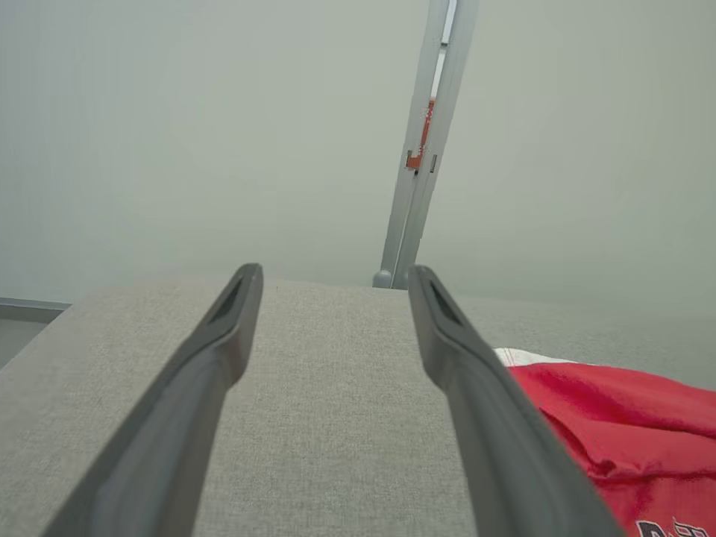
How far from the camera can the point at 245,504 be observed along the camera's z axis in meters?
0.233

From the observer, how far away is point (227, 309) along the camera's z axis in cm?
8.8

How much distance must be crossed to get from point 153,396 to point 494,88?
0.747m

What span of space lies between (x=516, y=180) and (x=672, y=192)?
0.327 m

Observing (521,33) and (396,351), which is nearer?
(396,351)

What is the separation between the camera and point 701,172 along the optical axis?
0.756m

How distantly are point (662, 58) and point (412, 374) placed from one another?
29.24 inches

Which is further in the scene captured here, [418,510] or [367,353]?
[367,353]

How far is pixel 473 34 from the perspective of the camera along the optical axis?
2.027 feet

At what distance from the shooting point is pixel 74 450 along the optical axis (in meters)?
0.244

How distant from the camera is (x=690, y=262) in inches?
33.55

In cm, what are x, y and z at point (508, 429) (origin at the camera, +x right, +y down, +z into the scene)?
(2.6, 2.7, 6.5)

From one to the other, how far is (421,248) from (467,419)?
74.5 cm

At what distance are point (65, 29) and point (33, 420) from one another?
66.5 centimetres

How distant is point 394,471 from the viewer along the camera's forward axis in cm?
26.9

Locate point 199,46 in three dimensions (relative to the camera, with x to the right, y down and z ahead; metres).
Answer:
(-0.274, -0.388, 0.592)

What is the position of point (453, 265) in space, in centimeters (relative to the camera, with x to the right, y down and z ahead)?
(21.1, -0.7, 82.7)

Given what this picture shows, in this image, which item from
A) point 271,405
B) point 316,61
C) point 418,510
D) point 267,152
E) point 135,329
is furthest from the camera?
point 267,152

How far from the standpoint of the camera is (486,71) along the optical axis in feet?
2.124

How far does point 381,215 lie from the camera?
2.505 ft

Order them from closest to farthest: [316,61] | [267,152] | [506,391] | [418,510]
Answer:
[506,391], [418,510], [316,61], [267,152]
